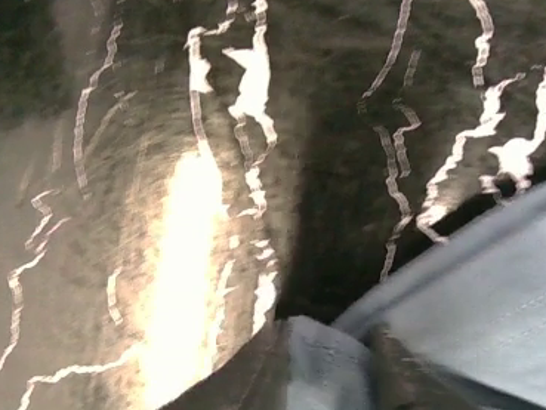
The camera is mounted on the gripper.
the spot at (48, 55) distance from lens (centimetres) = 14.5
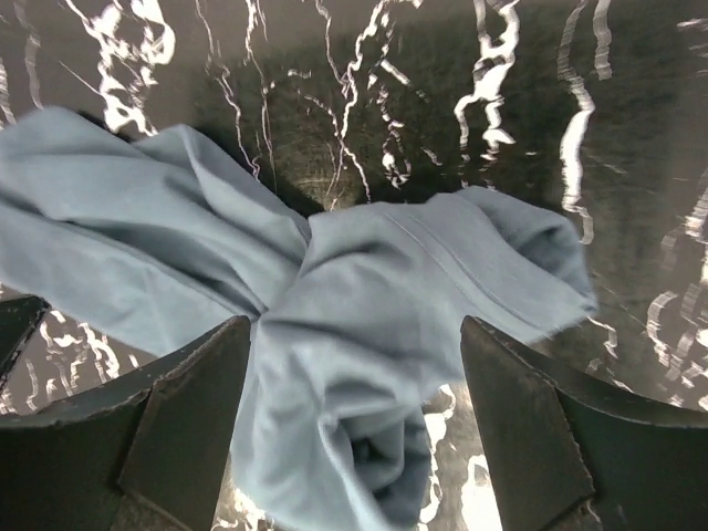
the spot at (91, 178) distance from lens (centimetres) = 25.0
